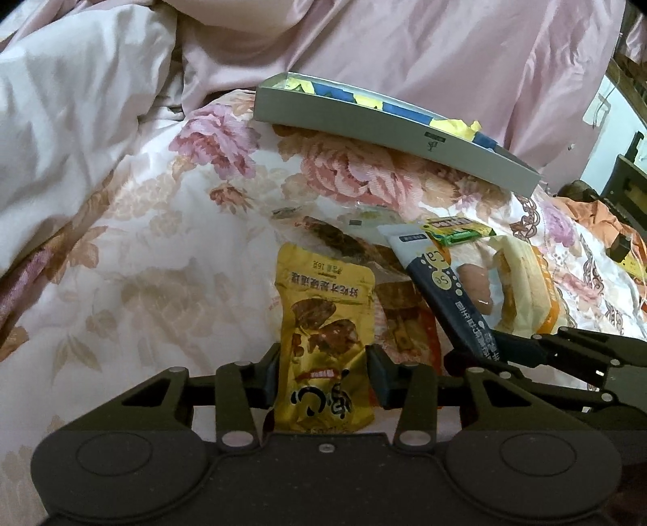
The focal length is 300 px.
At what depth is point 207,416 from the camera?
0.430ft

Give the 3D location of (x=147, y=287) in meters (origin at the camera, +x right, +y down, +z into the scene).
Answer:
(-0.114, 0.006, 0.169)

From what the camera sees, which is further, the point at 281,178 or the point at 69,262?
the point at 281,178

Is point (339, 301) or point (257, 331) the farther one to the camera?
point (257, 331)

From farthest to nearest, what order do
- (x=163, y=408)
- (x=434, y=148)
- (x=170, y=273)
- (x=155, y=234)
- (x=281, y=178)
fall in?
(x=281, y=178)
(x=434, y=148)
(x=155, y=234)
(x=170, y=273)
(x=163, y=408)

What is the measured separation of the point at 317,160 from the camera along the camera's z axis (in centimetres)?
32.1

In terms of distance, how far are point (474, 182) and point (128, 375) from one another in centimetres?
40.2

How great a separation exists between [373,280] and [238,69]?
16.72 inches

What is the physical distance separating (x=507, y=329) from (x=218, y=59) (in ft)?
1.63

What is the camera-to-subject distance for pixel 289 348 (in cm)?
13.0

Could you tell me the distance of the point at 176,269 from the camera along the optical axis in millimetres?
187

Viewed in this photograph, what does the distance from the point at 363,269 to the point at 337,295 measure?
0.077 feet

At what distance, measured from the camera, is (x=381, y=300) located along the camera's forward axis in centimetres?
20.6

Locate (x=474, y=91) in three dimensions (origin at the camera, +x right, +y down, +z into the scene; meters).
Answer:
(0.343, -0.434, 0.539)

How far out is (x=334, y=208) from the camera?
307 mm

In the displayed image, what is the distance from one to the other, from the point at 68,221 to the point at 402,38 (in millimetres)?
640

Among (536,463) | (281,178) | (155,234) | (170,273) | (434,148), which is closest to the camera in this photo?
(536,463)

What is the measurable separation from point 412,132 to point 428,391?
264 millimetres

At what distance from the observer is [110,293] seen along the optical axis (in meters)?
0.15

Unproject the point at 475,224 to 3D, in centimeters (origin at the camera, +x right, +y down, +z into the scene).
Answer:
(17.3, -6.3, 31.9)

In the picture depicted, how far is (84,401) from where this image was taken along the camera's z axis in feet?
0.37

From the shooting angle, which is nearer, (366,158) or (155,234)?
(155,234)

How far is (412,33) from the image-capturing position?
0.45 m
